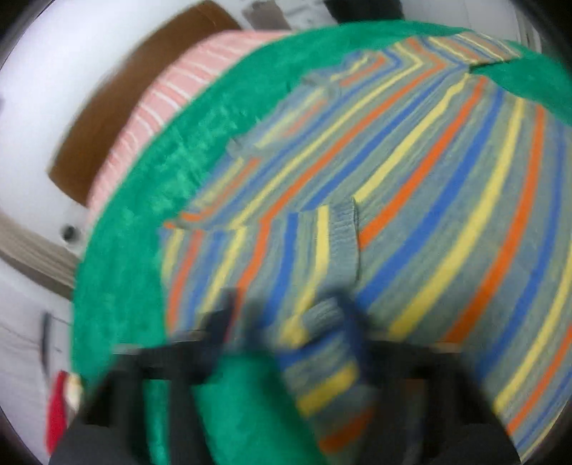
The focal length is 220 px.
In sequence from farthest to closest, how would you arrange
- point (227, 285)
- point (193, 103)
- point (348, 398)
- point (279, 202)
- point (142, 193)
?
1. point (193, 103)
2. point (142, 193)
3. point (279, 202)
4. point (227, 285)
5. point (348, 398)

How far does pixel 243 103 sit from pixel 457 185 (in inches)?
13.69

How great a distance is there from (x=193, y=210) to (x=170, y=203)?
7.5 centimetres

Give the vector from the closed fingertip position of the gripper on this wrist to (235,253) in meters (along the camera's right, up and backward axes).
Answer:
(-0.034, 0.022, -0.028)

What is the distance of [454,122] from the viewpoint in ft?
0.375

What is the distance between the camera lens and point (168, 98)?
897 mm

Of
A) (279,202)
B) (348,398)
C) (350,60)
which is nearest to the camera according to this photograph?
(348,398)

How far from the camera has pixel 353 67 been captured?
215mm

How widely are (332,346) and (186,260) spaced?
0.139m

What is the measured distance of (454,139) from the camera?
10.9 centimetres

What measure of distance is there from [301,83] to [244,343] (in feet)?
1.038

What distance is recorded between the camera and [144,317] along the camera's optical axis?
0.203 m

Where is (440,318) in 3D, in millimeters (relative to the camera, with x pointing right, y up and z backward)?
(74, -39, -79)

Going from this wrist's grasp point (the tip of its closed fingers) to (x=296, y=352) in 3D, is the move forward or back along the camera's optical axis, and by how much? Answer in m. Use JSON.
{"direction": "back", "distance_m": 0.025}

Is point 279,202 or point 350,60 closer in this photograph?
point 279,202

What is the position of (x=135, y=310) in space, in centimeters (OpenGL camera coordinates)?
(-18.3, -9.2, -21.9)

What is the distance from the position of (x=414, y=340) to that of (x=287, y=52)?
21.97 inches

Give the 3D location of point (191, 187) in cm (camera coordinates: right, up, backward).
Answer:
(-12.1, 6.4, -27.1)

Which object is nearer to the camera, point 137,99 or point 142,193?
point 142,193

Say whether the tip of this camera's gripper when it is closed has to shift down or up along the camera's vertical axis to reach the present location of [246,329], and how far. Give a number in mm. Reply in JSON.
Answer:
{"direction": "down", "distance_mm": 20}

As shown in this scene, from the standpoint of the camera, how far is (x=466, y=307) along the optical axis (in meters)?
0.073

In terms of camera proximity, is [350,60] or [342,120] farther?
[350,60]

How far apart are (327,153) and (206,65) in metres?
1.207

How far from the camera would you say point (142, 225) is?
12.09 inches

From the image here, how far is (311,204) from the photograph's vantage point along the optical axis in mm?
150

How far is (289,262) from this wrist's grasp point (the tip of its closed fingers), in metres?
0.020

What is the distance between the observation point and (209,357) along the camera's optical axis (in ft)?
0.233
